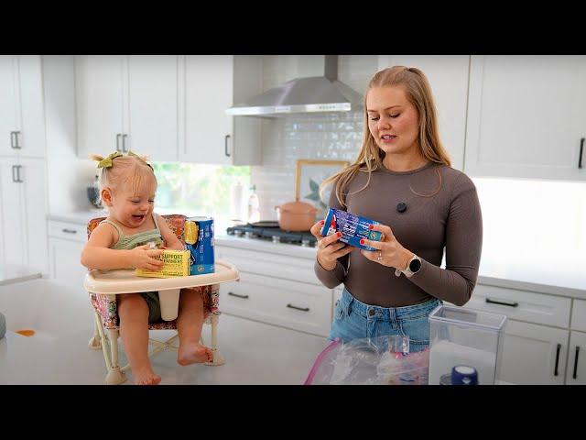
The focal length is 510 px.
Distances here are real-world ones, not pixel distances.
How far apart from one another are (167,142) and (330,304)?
5.64 feet

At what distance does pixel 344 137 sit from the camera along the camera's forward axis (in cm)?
334

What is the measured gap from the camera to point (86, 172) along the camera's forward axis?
421 cm

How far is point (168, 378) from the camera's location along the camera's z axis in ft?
3.76

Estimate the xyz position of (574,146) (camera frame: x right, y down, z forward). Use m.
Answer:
(1.31, -0.34, 2.38)

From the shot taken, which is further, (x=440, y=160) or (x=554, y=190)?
(x=554, y=190)

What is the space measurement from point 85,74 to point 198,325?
339cm

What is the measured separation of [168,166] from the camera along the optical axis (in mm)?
4289

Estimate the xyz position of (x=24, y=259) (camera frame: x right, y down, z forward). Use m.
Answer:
(-2.15, 0.32, 4.08)

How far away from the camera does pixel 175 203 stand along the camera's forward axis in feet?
14.0

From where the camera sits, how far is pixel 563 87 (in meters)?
2.38

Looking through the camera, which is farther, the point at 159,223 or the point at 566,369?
the point at 566,369

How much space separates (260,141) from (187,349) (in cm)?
266

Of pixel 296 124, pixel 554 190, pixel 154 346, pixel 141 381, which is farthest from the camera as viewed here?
pixel 296 124

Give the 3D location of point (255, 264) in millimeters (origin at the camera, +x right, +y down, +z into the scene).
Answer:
(-220, 263, 3018)

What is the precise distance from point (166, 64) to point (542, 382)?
2.85m

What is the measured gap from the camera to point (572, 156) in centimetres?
238

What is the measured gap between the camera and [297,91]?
3045mm

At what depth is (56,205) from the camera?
3943 millimetres

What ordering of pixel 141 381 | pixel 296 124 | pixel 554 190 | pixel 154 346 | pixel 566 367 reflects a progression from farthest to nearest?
pixel 296 124 → pixel 554 190 → pixel 566 367 → pixel 154 346 → pixel 141 381

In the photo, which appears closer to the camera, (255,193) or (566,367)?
(566,367)

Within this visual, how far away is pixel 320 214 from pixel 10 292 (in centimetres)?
205

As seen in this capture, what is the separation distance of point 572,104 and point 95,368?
2.29m
